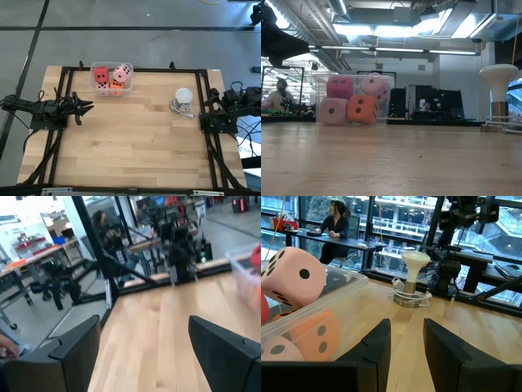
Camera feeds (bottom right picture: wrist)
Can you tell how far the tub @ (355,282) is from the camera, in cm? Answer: 30.2 centimetres
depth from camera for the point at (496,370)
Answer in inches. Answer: 1.7 inches
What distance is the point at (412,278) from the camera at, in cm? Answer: 58.9 centimetres
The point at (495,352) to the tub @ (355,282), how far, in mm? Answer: 357 millimetres
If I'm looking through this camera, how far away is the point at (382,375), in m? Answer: 0.073 metres
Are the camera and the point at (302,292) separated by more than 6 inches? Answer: yes
